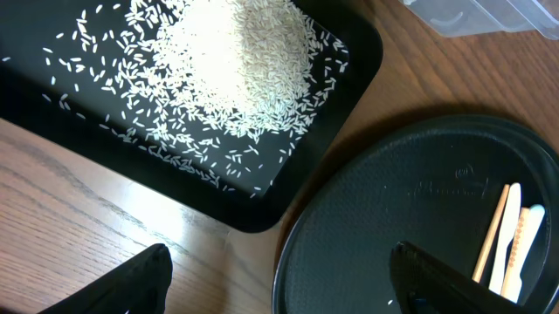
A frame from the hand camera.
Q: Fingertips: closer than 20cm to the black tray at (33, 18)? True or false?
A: false
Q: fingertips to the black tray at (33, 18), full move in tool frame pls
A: 17.7cm left / 7.3cm up / 15.3cm forward
